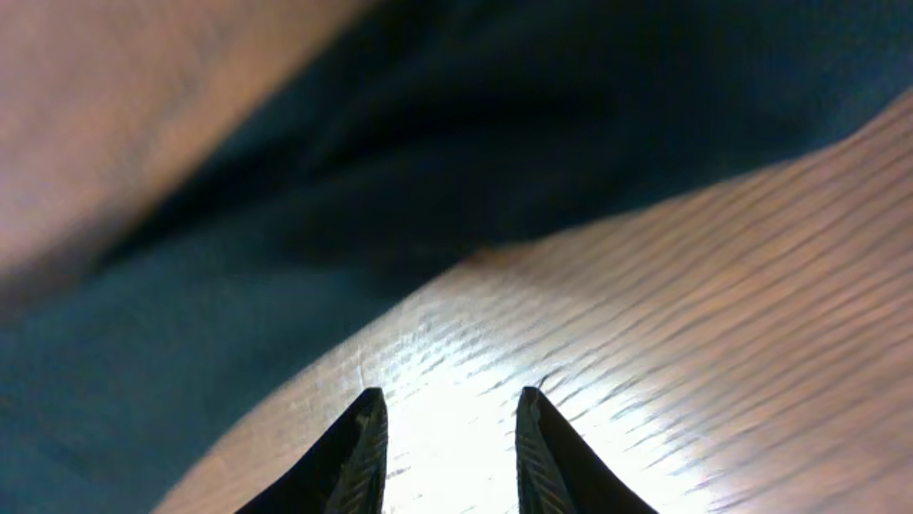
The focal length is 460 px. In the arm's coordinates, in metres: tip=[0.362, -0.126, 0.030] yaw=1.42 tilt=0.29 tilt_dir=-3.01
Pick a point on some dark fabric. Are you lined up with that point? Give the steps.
Dark fabric: pixel (495, 120)
Spot straight below the gripper: (463, 354)
Offset right in the image ~ 0.008 m
Offset up in the image ~ 0.065 m
Image right, in the arm's axes = (cos(yaw), sin(yaw)) = (cos(1.42), sin(1.42)) = (0.150, 0.989)
Image up, in the arm's axes = (-sin(yaw), cos(yaw)) = (-0.989, 0.150)
Move = offset right * image right + offset up * image up = 0.008 * (0.150, 0.989) + 0.065 * (-0.989, 0.150) = (-0.063, 0.018) m
Goal = tip + move = (0.362, -0.126) + (-0.063, 0.018) = (0.299, -0.108) m
Length of the move = sqrt((-0.063)**2 + 0.018**2) = 0.066 m
Lined up (within 0.02 m)? 0.066 >= 0.02, so no
